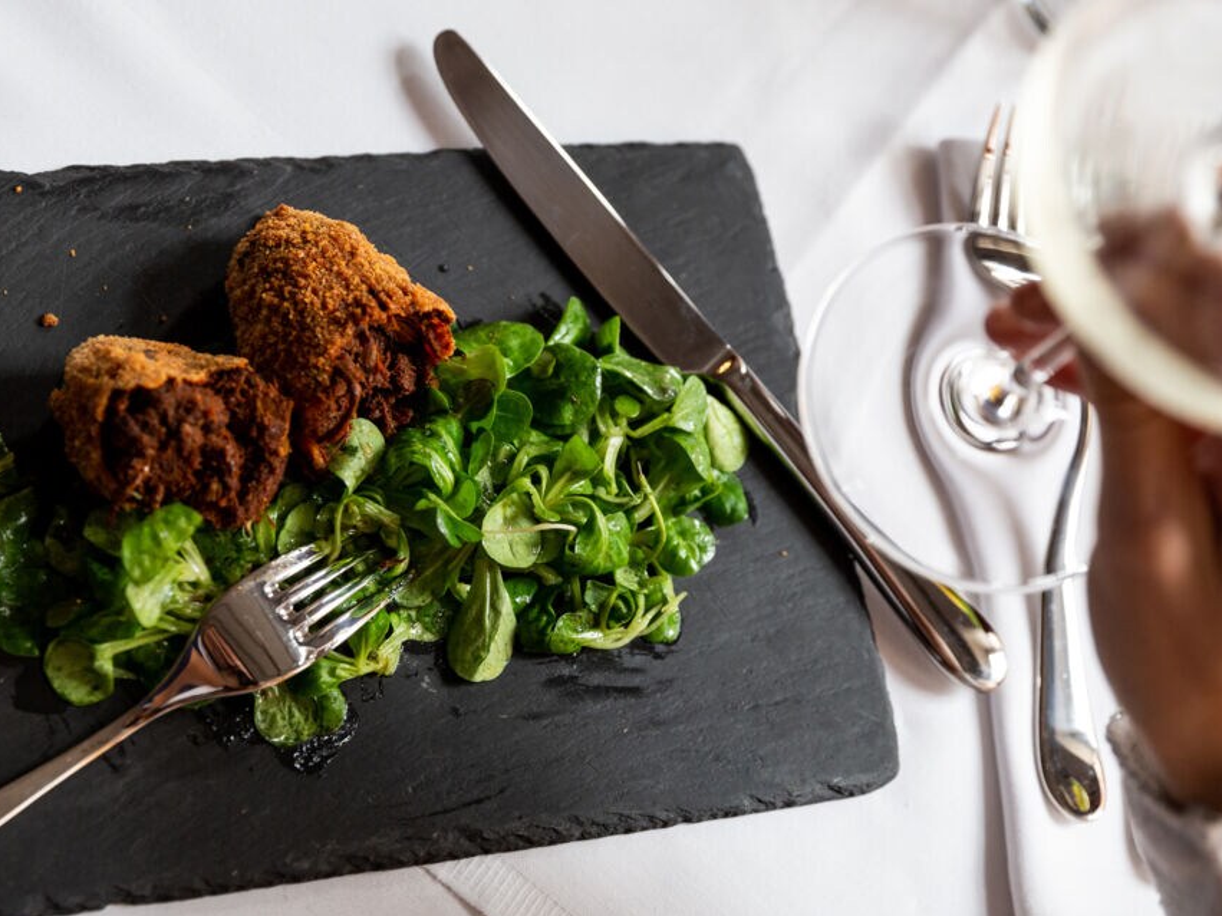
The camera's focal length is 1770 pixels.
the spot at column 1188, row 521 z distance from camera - 362 mm
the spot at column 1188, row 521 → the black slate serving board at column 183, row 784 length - 235 mm
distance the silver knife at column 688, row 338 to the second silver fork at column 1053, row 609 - 123 mm
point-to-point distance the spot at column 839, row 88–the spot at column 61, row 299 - 241 mm
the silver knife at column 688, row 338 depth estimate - 475 mm
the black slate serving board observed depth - 425 mm
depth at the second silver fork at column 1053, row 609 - 479 mm
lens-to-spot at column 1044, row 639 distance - 479 mm
